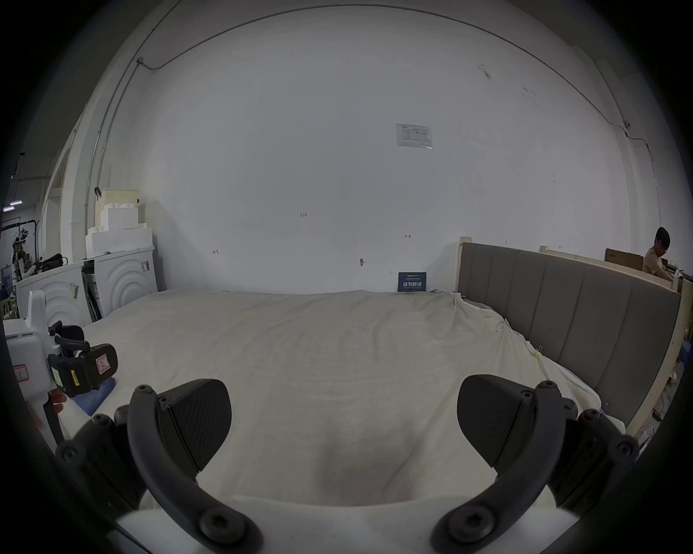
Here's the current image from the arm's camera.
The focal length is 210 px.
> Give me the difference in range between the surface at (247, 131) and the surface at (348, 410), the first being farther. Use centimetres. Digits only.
66.8
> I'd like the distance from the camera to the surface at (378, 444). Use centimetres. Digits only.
27.7
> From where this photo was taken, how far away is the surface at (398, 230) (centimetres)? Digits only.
114.2
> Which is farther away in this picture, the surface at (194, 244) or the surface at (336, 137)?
surface at (194, 244)
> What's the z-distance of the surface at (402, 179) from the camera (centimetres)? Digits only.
107.8
